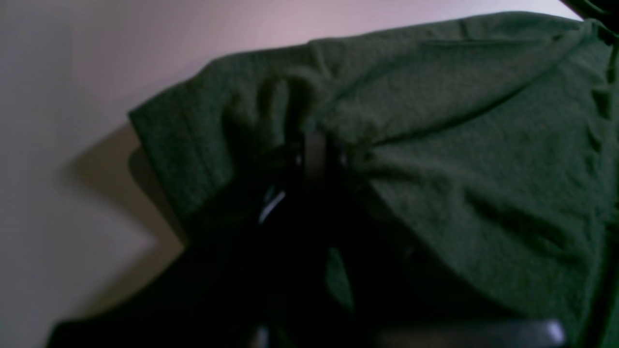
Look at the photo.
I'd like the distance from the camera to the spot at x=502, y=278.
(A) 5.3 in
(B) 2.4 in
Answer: A
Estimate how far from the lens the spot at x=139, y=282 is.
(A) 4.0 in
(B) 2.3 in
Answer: A
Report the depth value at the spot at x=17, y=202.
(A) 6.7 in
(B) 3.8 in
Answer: B
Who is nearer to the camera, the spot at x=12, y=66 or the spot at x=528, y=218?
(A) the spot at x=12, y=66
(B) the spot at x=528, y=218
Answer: A
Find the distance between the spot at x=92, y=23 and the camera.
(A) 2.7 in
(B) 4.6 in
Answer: B
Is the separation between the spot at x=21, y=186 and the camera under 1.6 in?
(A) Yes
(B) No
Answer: B
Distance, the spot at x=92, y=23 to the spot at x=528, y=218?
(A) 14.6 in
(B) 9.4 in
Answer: B
